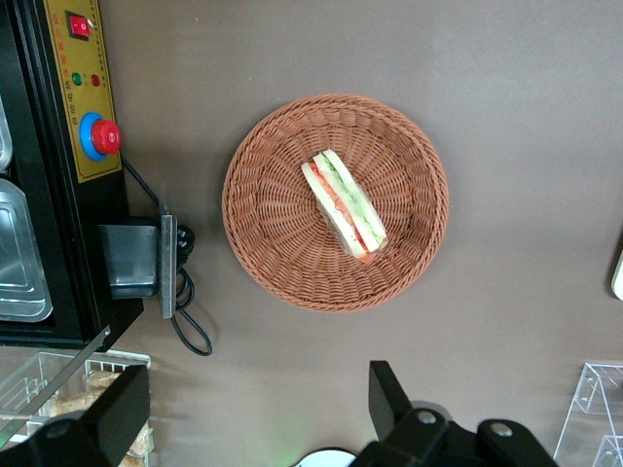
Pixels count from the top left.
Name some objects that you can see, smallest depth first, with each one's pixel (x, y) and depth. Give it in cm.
1. black oven: [61, 173]; 40.6 cm
2. wrapped sandwich: [360, 232]; 43.1 cm
3. clear plastic container: [24, 297]; 46.7 cm
4. round wicker basket: [274, 227]; 54.3 cm
5. packaged bread: [57, 406]; 62.1 cm
6. white wire basket: [33, 376]; 65.2 cm
7. clear acrylic stand: [592, 433]; 65.8 cm

